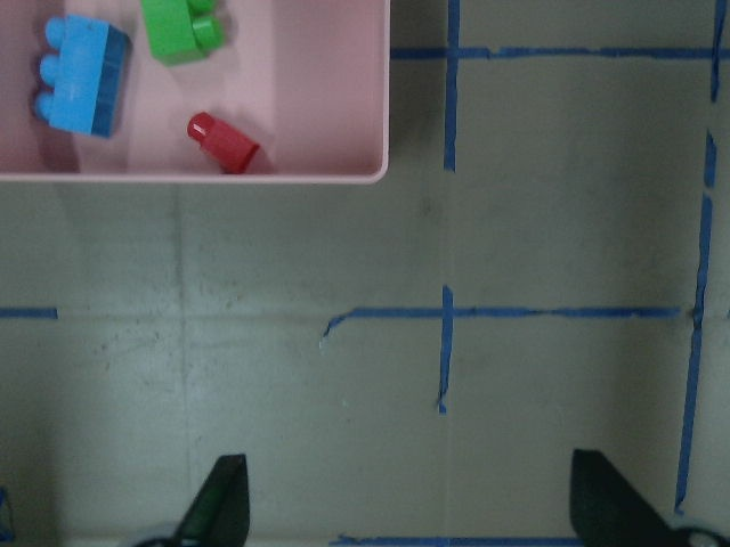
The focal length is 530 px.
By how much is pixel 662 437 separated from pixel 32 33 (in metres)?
0.698

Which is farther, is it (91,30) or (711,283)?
(711,283)

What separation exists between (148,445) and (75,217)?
0.232 metres

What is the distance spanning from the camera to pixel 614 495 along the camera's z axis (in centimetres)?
12.0

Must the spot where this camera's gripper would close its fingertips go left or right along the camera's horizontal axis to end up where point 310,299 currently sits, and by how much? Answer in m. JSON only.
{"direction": "left", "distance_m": 0.065}

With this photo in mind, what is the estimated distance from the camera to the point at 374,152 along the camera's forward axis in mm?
481

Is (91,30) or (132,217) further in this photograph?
(132,217)

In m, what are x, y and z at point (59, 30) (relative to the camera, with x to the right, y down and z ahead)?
(-0.257, -0.203, 0.440)

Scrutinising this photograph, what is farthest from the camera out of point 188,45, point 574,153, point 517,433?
point 517,433

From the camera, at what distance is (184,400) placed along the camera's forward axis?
20.43 inches

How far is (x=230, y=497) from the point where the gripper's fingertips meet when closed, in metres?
0.055

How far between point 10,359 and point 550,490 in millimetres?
546

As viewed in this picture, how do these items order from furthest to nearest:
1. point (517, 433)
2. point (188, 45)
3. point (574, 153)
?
point (517, 433)
point (574, 153)
point (188, 45)

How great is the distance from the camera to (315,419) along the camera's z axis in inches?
20.49

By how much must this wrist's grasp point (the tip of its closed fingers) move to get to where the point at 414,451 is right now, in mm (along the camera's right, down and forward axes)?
(35, 119, 364)

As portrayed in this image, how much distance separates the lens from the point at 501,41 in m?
0.469

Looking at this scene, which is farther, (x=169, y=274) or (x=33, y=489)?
(x=33, y=489)

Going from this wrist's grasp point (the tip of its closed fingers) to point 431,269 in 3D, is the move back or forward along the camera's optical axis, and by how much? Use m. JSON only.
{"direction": "forward", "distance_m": 0.338}

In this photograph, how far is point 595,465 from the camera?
133 mm

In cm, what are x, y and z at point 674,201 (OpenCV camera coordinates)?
(28.3, -6.7, 48.7)

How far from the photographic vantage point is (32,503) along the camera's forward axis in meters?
0.536

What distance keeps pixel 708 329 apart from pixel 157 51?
55.6cm

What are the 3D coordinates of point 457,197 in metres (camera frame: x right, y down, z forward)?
(0.083, -0.070, 0.489)

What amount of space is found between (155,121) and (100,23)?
0.086 m

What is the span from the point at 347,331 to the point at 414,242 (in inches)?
4.18

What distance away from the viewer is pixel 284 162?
483mm

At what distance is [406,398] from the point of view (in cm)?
51.6
